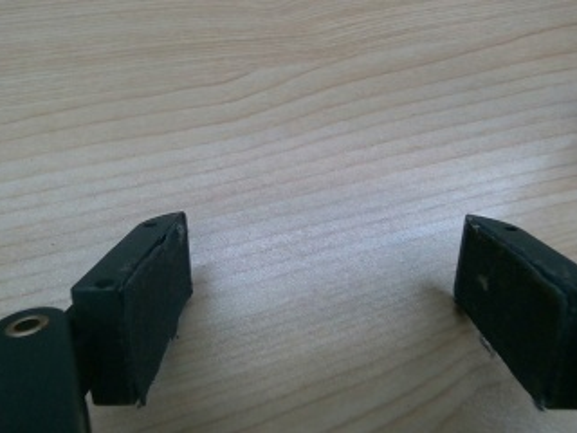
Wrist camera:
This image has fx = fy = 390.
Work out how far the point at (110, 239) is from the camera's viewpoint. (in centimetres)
The distance between the lens and the point at (110, 239) is 11.1 centimetres.
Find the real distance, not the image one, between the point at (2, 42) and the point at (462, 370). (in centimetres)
The distance of the point at (2, 42) from the point at (462, 370) is about 19.4 centimetres.
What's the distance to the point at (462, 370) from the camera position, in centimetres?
In this image, the depth of the point at (462, 370) is roughly 9.7 centimetres.
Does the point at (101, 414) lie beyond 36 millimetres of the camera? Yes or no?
Yes
